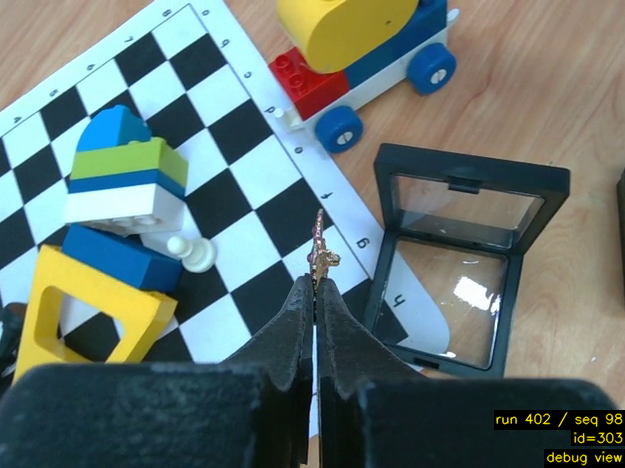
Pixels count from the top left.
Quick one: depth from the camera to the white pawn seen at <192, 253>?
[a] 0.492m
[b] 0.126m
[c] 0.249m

[c]

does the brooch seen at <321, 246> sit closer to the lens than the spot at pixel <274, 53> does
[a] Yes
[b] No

[a]

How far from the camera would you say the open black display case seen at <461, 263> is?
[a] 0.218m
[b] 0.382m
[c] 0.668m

[a]

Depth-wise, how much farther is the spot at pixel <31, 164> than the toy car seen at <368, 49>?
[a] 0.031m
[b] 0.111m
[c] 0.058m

[b]

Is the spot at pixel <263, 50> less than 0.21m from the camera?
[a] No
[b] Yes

[a]

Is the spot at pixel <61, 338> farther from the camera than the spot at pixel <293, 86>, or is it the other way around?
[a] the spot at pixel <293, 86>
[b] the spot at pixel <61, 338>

[b]

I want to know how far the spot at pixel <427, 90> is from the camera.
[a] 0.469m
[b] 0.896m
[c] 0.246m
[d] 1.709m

[c]

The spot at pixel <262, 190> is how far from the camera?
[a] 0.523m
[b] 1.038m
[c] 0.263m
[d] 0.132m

[c]

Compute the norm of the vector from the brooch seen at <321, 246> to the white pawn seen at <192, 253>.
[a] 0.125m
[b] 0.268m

[a]

